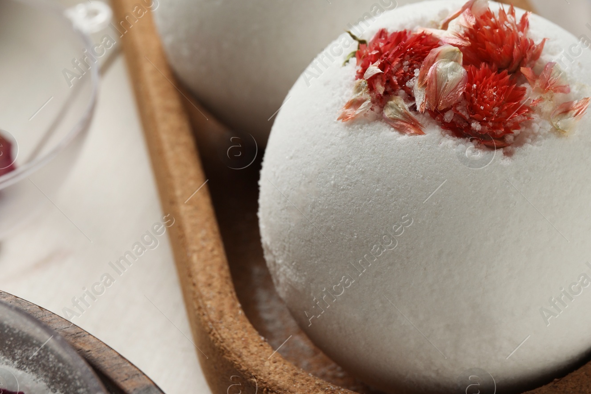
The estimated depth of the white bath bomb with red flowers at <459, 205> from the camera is 282 mm.
